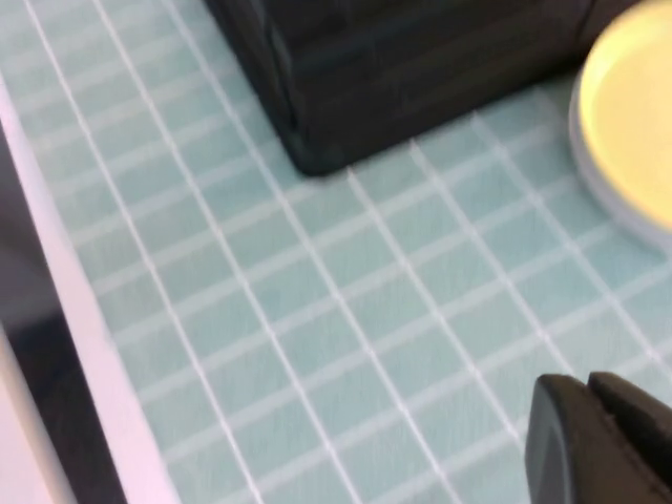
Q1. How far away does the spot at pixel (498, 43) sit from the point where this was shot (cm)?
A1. about 39.4 cm

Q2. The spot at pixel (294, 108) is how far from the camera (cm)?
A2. about 38.7 cm

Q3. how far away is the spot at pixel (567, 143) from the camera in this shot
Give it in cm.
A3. about 44.1 cm

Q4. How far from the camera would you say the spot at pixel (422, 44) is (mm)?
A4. about 363 mm

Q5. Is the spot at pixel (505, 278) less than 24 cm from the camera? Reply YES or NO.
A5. NO

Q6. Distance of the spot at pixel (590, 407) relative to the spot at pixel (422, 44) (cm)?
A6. about 30.2 cm

